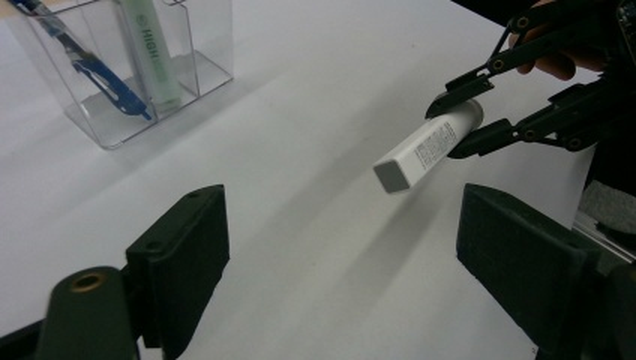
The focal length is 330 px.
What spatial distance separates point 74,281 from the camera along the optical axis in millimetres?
61

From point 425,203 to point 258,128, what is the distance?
0.149 metres

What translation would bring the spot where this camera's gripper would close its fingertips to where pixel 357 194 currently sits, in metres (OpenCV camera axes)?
(0.021, 0.003, 0.139)

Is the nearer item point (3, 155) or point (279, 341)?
point (279, 341)

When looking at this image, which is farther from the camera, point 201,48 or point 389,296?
point 201,48

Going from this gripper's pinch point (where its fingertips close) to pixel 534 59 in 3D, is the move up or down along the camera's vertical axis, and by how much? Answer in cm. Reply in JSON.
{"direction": "up", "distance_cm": 7.2}

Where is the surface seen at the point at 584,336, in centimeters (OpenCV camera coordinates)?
(5.5, 3.2, 6.7)

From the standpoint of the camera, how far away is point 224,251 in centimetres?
9.5

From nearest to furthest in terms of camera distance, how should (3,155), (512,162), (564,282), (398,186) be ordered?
(564,282)
(398,186)
(3,155)
(512,162)

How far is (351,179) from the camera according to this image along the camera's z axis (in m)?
0.259

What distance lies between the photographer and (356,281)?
21.3 centimetres

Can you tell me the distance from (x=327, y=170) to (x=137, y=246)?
0.659 ft

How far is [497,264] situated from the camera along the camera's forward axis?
8.4cm

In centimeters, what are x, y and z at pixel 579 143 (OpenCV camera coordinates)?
(14.3, -2.0, 17.6)

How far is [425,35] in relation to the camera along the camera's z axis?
1.335ft

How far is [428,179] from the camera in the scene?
0.895 ft

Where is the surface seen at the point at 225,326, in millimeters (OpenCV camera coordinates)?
(-52, 83, 185)

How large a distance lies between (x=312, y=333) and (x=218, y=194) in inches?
5.27

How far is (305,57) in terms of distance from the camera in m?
0.338

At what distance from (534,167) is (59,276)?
379 millimetres

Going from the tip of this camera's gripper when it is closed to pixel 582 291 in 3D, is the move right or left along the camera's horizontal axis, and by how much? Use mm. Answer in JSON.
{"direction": "right", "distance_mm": 44}

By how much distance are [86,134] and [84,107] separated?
0.165 feet

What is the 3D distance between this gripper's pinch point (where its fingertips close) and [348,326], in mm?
116

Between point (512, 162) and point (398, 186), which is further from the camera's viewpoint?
point (512, 162)

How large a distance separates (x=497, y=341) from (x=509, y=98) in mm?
268

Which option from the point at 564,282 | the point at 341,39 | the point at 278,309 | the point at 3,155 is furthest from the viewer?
the point at 341,39

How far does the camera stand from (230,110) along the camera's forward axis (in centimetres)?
27.9
